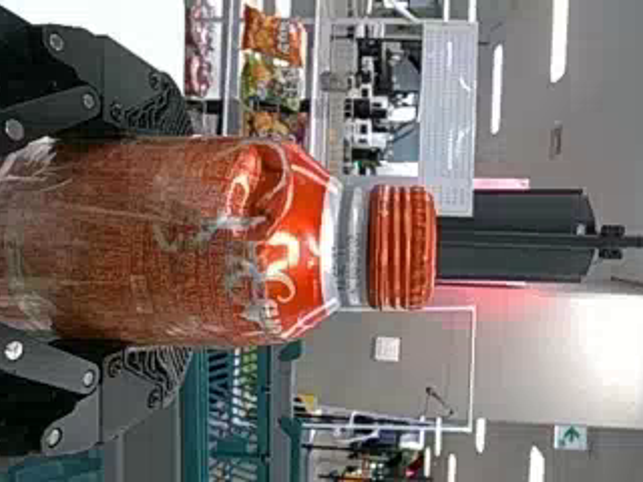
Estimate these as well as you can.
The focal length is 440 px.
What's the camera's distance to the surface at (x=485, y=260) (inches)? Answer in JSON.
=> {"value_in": 60.4}
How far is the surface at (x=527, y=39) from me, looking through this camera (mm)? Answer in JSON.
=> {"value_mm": 4982}
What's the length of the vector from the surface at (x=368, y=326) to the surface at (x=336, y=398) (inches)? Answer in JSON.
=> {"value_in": 17.1}
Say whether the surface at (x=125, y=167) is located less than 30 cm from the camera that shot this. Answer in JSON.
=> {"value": true}
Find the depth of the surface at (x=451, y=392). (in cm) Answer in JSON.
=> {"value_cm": 224.3}
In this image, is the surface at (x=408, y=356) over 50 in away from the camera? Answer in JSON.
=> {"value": true}
